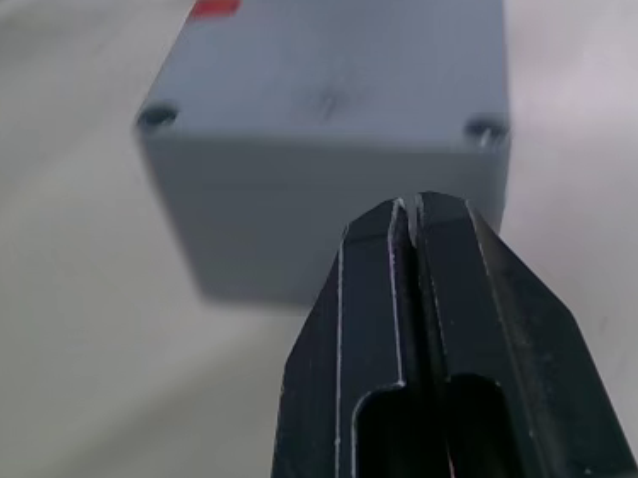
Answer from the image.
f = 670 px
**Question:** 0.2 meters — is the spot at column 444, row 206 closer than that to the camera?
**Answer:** yes

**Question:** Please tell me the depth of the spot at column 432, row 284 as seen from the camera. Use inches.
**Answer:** Looks like 3.0 inches.

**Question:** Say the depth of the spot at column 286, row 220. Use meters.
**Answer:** I'd estimate 0.122 meters.

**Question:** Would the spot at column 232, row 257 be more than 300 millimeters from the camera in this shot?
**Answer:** no

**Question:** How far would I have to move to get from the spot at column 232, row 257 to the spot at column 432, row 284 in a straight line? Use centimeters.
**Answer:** About 6.2 centimeters apart.

